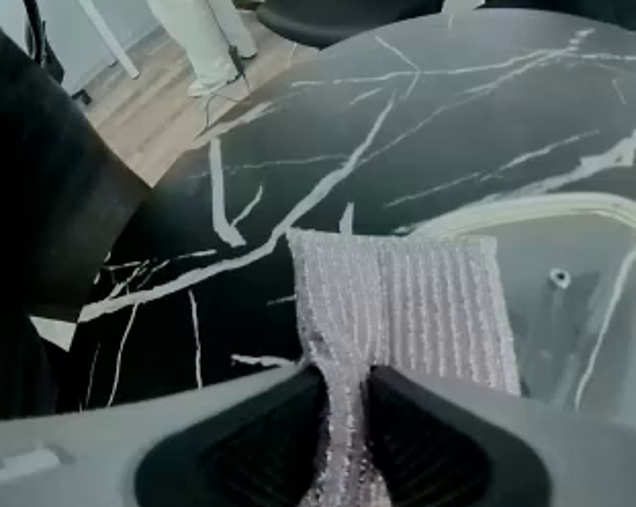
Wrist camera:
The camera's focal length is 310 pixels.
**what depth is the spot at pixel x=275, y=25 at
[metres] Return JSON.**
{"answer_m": 0.80}

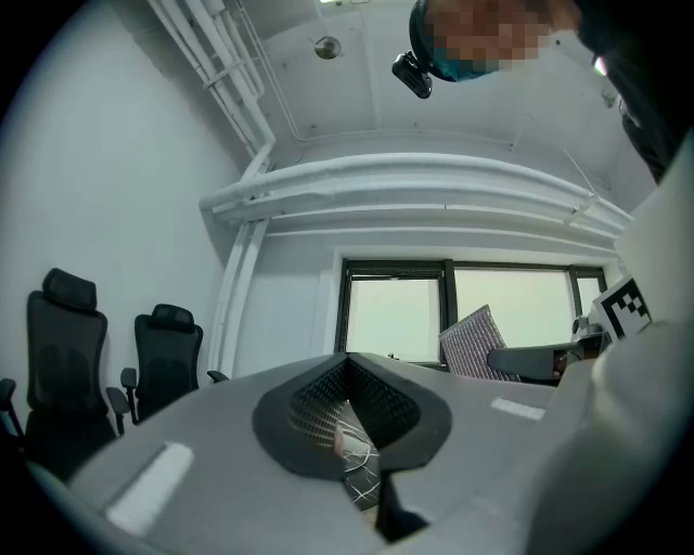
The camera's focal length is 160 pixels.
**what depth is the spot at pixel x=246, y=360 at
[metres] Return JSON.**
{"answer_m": 1.12}

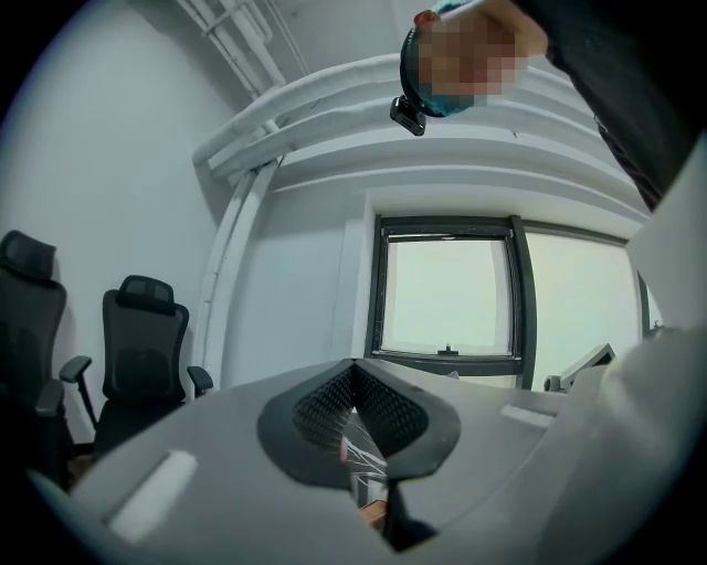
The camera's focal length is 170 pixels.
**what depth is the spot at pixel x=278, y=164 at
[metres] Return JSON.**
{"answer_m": 0.98}

